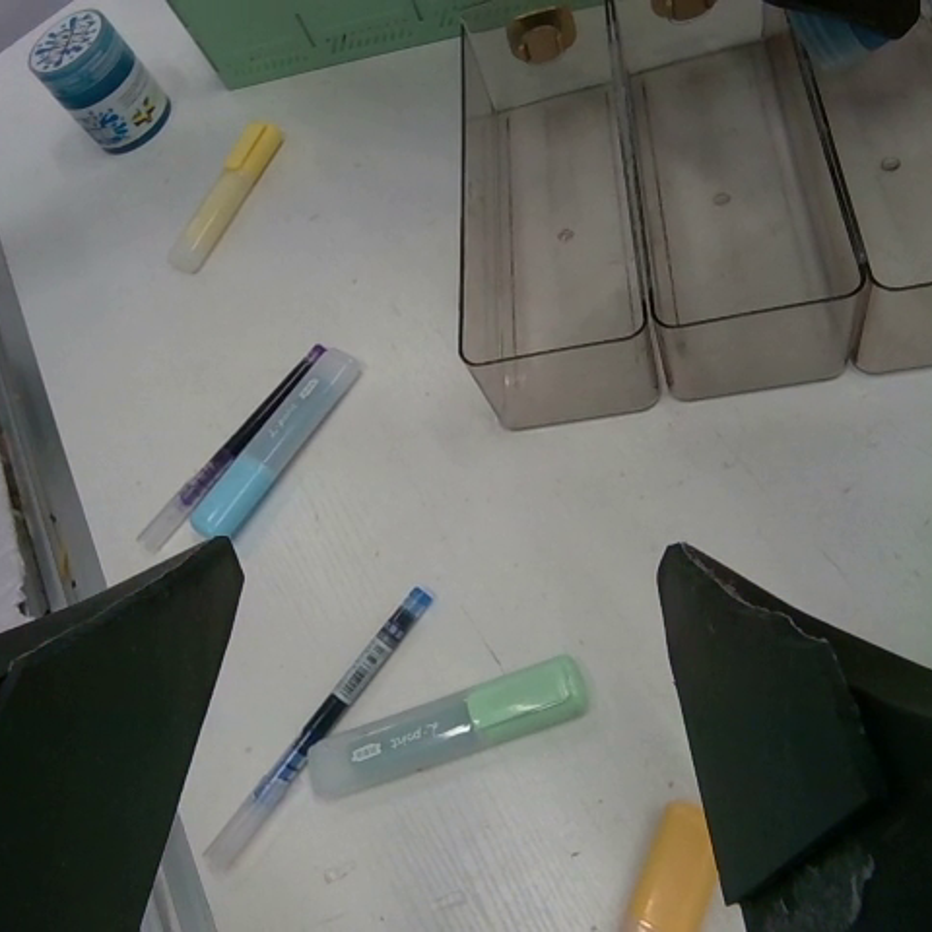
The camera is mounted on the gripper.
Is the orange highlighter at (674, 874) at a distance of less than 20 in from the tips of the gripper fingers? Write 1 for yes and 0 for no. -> 1
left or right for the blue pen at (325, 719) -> For the blue pen at (325, 719), it's left.
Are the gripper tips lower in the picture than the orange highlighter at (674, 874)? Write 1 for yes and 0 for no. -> 0.
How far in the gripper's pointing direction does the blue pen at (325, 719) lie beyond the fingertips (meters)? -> Close to 0.043 m.
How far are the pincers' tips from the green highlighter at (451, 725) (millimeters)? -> Approximately 171 mm.
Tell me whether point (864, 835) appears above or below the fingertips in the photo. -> Point (864, 835) appears below the fingertips in the photo.
